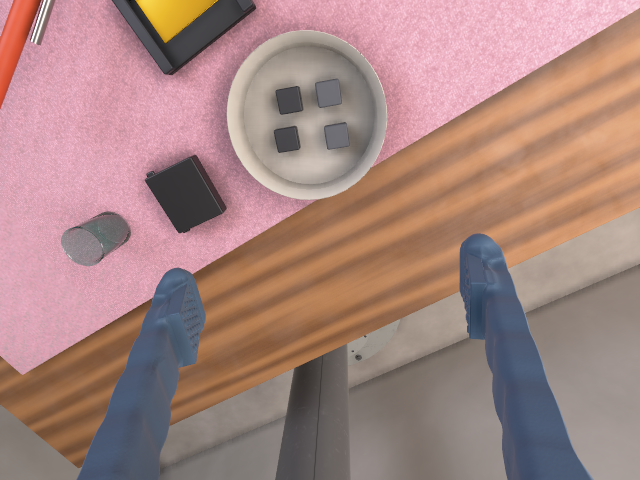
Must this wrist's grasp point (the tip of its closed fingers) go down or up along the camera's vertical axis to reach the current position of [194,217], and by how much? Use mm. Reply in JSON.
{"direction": "up", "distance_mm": 45}

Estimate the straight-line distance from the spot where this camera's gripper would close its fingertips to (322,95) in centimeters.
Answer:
24.0

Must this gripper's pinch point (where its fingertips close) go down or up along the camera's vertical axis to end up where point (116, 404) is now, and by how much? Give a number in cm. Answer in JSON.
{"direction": "down", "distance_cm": 2.7}

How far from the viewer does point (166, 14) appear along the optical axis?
0.338m

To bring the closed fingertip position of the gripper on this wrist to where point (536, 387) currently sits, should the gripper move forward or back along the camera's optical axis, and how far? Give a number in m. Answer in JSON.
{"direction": "back", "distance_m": 0.089}

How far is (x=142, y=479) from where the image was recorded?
0.293ft

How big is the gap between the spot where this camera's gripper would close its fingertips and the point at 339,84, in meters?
0.244

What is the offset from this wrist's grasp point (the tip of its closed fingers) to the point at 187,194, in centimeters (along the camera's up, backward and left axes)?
(7.0, -22.0, 14.9)

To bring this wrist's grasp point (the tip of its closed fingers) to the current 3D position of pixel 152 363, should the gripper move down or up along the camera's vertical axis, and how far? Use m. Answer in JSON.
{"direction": "down", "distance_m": 0.021}

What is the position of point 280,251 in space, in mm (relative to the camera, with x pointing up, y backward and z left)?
(-14, -451, 50)

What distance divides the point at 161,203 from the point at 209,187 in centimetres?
5.7

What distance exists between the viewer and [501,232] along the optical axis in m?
0.425

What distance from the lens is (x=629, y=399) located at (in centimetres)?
88.6

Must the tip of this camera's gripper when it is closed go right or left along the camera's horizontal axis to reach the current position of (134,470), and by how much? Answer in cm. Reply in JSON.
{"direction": "left", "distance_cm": 4.8}

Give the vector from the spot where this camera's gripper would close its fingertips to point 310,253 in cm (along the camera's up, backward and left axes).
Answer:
(0.2, -27.4, 1.5)

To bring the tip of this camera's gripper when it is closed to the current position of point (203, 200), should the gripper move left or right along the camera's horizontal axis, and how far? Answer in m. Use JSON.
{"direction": "left", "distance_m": 0.133}

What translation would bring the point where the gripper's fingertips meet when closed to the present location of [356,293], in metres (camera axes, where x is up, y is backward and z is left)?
(-0.051, -0.293, -0.045)

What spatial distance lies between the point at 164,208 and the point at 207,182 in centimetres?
5.8

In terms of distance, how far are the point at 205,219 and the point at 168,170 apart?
0.065 meters

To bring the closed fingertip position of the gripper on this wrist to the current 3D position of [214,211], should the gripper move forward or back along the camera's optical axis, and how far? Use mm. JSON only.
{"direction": "forward", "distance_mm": 227}
